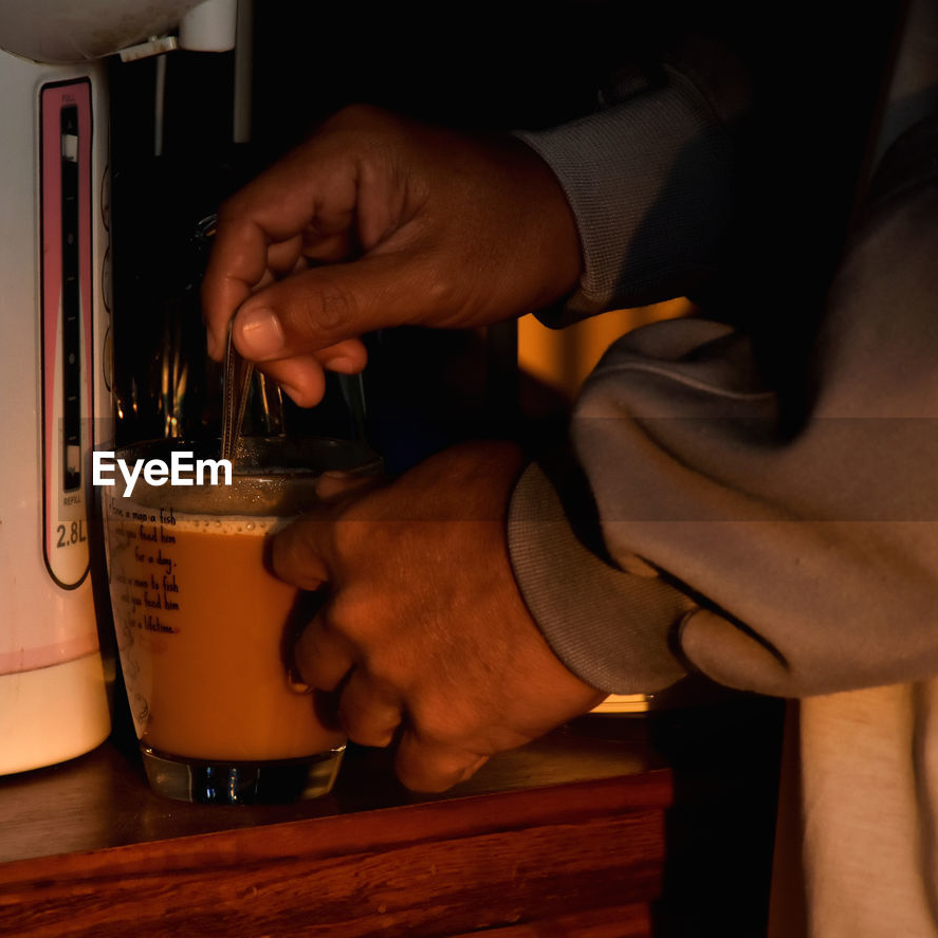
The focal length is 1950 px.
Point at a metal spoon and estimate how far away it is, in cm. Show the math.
Location: (235, 397)
Endpoints: (232, 319), (232, 459)
Apparent size = 459 − 319 = 140 px
True size ≈ 4.5 cm
Depth = focal length × true size ÷ apparent size = 1950 × 4.5 ÷ 140 = 62.7 cm
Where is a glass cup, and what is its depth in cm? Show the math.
Location: (219, 619)
Endpoints: (203, 443), (233, 803)
Apparent size = √((233 − 203)² + (803 − 443)²) = 361 px
True size ≈ 11.4 cm
Depth = focal length × true size ÷ apparent size = 1950 × 11.4 ÷ 361 = 61.6 cm
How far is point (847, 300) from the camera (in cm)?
50.1
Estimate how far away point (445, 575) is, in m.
0.575
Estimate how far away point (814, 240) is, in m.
0.738
